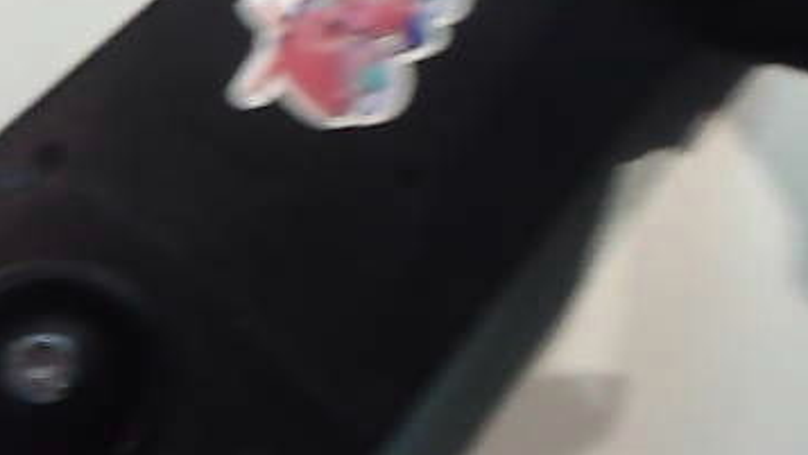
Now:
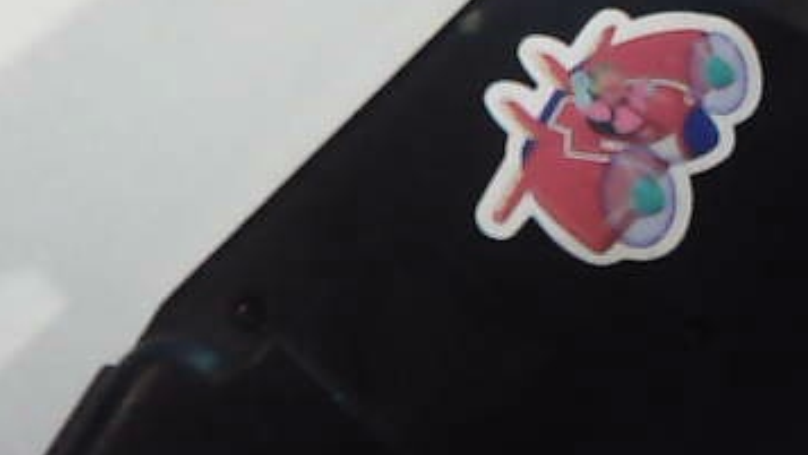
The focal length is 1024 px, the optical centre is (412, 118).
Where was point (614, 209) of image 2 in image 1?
[345, 87]
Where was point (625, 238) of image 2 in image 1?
[353, 109]
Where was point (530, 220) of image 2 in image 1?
[278, 94]
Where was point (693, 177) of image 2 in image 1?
[413, 64]
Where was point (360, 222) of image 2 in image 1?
[140, 92]
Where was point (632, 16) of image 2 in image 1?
out of view
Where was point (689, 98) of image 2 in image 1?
[413, 4]
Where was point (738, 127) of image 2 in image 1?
[448, 27]
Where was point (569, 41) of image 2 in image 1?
out of view
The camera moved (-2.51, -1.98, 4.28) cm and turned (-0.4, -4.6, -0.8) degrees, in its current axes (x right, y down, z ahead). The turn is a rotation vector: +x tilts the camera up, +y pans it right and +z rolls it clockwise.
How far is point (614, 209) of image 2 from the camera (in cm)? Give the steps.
Same point in image 1: (345, 87)
Lens distortion: small
Corrected for the turn = (345, 87) rotated by (0.4, 4.6, 0.8) degrees = (428, 80)
Disparity in x = 428 - 614 = -186 px
Pixels from centre = 428 - 412 = 16 px
Depth = (focal length * move right - pixels from centre * move ahead) / disparity = (1024 * (-2.51) - 16 * 4.28) / (-186) = (-2570.24 - 68.48) / (-186) = -2638.72 / (-186) = 14.2 cm
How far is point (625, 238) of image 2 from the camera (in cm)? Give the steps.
Same point in image 1: (353, 109)
Lens distortion: small
Corrected for the turn = (353, 109) rotated by (0.4, 4.6, 0.8) degrees = (435, 102)
Disparity in x = 435 - 625 = -190 px
Pixels from centre = 435 - 412 = 23 px
Depth = (focal length * move right - pixels from centre * move ahead) / disparity = (1024 * (-2.51) - 23 * 4.28) / (-190) = (-2570.24 - 98.44) / (-190) = -2668.68 / (-190) = 14.0 cm
